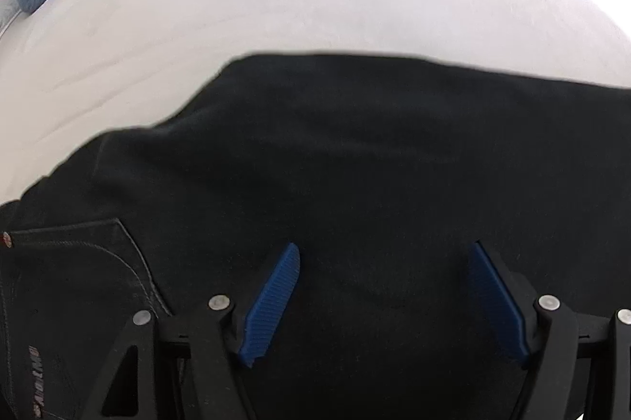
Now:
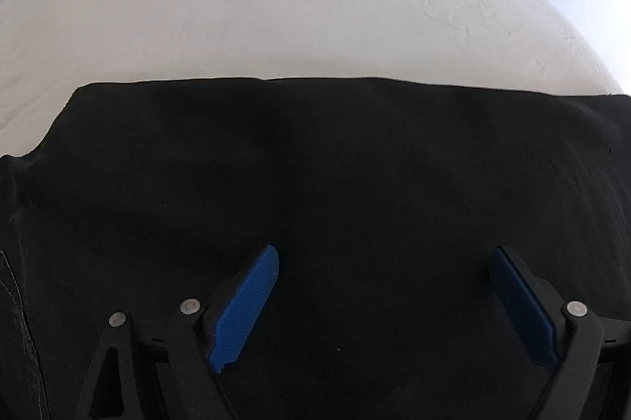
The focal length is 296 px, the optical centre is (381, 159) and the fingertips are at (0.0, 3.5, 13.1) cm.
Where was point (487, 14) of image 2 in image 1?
[557, 17]
